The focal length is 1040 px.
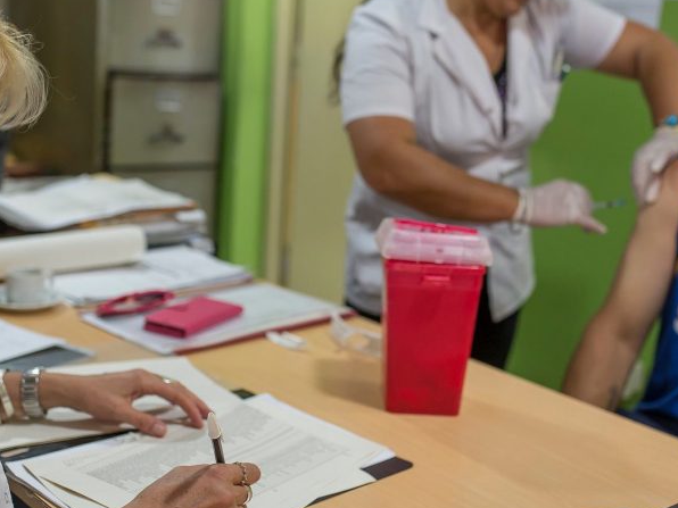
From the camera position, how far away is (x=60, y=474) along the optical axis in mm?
1208

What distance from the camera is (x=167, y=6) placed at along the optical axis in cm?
354

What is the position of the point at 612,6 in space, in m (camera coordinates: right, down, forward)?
(0.72, -0.65, 2.72)

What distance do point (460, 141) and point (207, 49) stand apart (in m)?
1.75

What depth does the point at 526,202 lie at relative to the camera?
2092 millimetres

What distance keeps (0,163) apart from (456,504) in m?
1.54

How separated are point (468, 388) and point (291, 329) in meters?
0.37

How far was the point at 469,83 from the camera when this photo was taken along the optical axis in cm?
212

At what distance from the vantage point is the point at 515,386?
1.64m

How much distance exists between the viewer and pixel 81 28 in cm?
348

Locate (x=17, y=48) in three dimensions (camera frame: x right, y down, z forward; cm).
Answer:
(-31, -20, 100)

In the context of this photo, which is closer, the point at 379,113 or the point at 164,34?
the point at 379,113

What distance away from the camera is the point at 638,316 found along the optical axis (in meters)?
1.94

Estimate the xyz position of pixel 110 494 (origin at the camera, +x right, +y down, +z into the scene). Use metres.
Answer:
(-0.25, 0.27, 1.16)

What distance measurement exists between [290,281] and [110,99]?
91 centimetres

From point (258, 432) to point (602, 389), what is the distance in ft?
2.77

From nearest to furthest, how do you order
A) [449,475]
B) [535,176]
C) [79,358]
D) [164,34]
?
[449,475]
[79,358]
[535,176]
[164,34]

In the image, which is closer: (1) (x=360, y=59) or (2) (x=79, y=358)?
(2) (x=79, y=358)

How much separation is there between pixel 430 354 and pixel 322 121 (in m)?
2.34

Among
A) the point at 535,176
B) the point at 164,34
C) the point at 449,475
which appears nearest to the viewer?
the point at 449,475

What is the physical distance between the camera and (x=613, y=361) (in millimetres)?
1957

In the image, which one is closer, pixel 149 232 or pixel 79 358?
pixel 79 358

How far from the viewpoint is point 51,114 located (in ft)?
11.9
